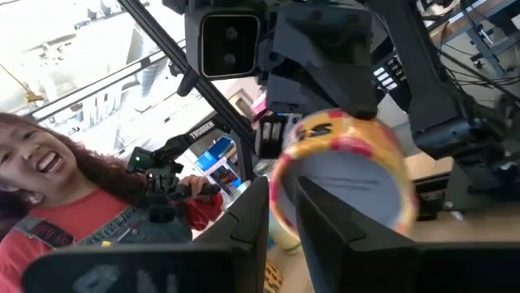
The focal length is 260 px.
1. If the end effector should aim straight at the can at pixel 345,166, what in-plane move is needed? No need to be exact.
26 mm to the right / 7 mm up
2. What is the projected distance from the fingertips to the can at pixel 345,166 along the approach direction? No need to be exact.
~7 mm
